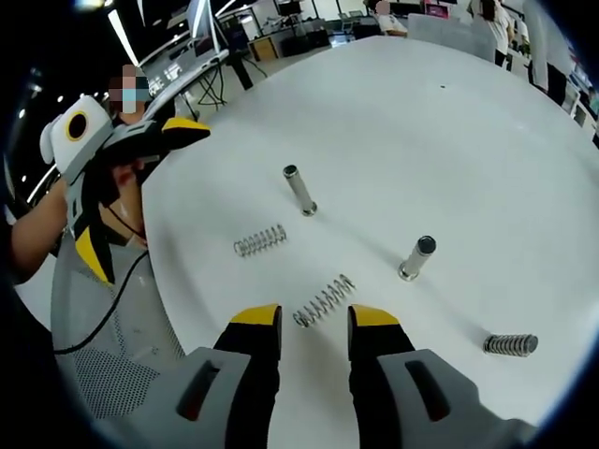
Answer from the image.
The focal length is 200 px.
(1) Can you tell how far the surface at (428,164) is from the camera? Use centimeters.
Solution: 18.0cm
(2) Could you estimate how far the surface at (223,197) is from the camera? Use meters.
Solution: 0.240m
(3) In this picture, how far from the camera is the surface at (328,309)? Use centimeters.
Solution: 14.1cm
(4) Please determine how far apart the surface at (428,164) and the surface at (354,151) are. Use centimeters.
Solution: 8.7cm
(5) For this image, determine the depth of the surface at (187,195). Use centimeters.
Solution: 27.4cm
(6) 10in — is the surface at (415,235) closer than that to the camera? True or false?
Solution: True
